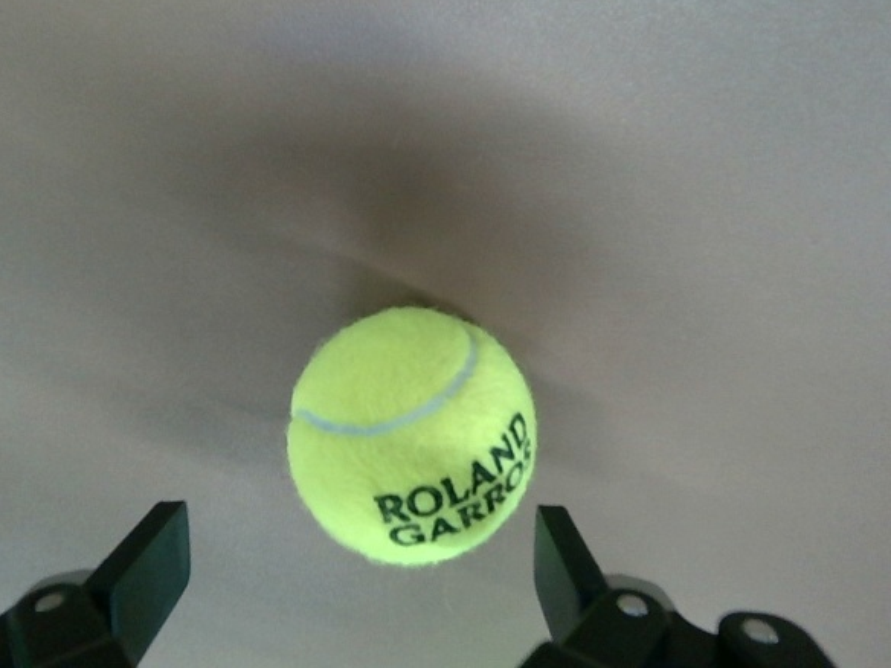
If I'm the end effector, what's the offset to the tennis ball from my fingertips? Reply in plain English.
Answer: Roughly 0.5 inches right, 1.4 inches up and 1.1 inches back.
